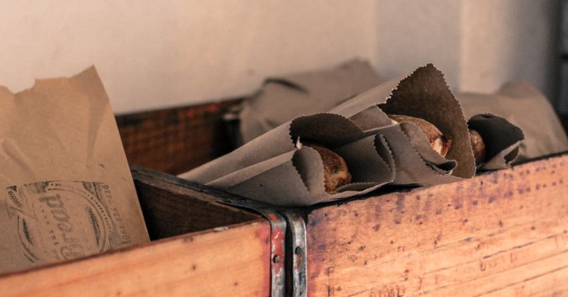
In this image, the depth of the spot at x=284, y=237 is roughly 1.2 metres.
From where the picture was taken, the baked bread loaf at pixel x=429, y=132 is about 1.3 metres away.
The spot at x=536, y=227 sits 1.5 metres from the camera.
The spot at x=334, y=120 is at a depth of 1.3 metres.
